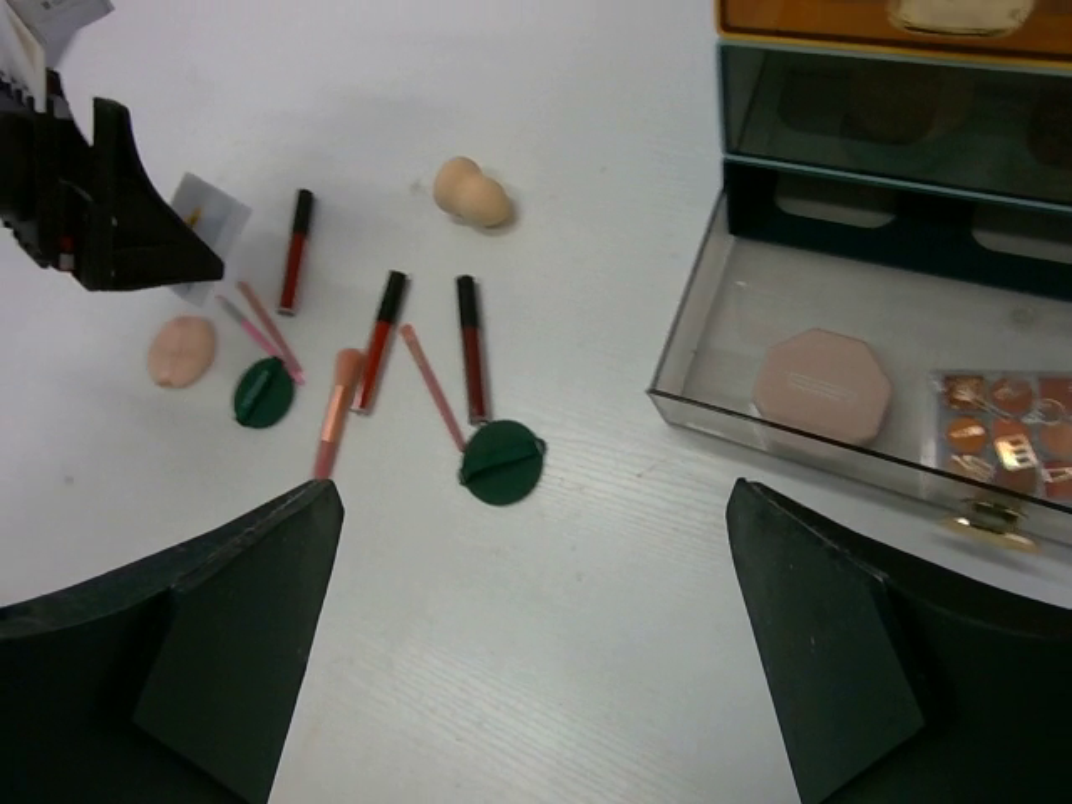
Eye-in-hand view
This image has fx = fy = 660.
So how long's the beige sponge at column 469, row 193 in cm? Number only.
5.6
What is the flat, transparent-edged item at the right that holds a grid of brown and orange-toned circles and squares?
A makeup palette
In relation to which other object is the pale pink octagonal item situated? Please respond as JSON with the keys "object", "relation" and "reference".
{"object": "pale pink octagonal item", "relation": "in", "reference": "open transparent drawer"}
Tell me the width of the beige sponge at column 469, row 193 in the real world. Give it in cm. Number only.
3.7
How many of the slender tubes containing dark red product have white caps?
None of them do, as the caps of the dark red tubes are black.
